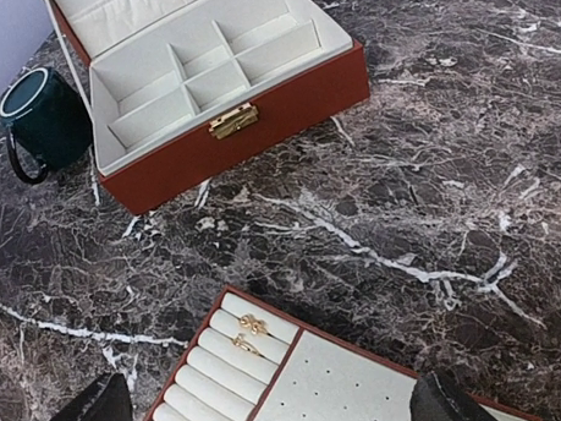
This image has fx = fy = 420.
Q: Suppose a robot must pull the dark green cup, not push it, so it lines up with the image centre. Which side of the dark green cup should the gripper hold, left or right?
A: right
Q: To set a cup down right next to the dark green cup, which side of the image should it go on, right or left?
A: left
